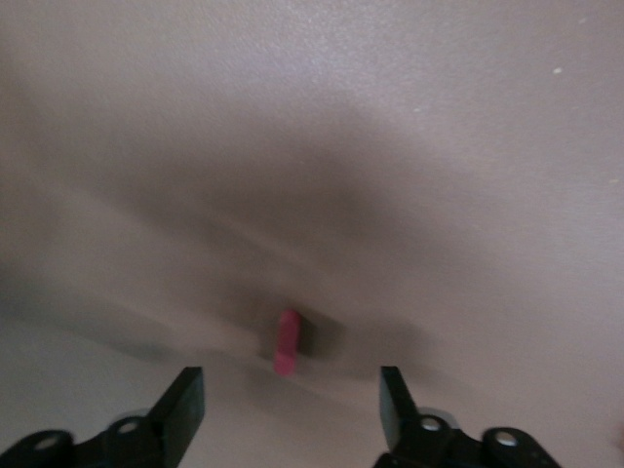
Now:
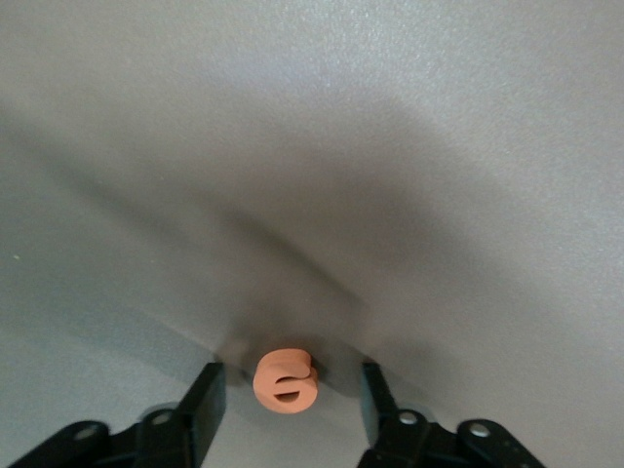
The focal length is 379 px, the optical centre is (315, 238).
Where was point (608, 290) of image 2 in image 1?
[572, 422]
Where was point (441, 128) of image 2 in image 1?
[440, 340]
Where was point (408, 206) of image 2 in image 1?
[422, 388]
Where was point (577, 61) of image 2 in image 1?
[528, 293]
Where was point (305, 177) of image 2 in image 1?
[347, 379]
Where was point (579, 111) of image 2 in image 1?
[534, 320]
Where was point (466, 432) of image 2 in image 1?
on the gripper
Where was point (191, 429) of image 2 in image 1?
on the gripper
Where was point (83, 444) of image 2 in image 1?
on the gripper
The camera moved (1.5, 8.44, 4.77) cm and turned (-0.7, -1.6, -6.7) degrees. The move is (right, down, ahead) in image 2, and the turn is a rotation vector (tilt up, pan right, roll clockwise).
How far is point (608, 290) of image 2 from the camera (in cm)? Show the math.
Match in image 1: (572, 422)
Lens distortion: small
Corrected for the turn = (572, 422) rotated by (0.7, 1.6, 6.7) degrees = (563, 449)
Parallax in y = 449 − 290 = 159 px
Pixels from centre = 449 − 238 = 211 px
Depth = (focal length × move down − pixels from centre × move ahead) / parallax = (379 × 8.44 − 211 × 4.77) / 159 = (3198.76 − 1006.47) / 159 = 2192.29 / 159 = 13.8 cm
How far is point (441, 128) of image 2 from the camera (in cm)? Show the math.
Match in image 1: (440, 340)
Lens distortion: small
Corrected for the turn = (440, 340) rotated by (0.7, 1.6, 6.7) degrees = (439, 351)
Parallax in y = 351 − 128 = 223 px
Pixels from centre = 351 − 238 = 113 px
Depth = (focal length × move down − pixels from centre × move ahead) / parallax = (379 × 8.44 − 113 × 4.77) / 223 = (3198.76 − 539.01) / 223 = 2659.75 / 223 = 11.9 cm
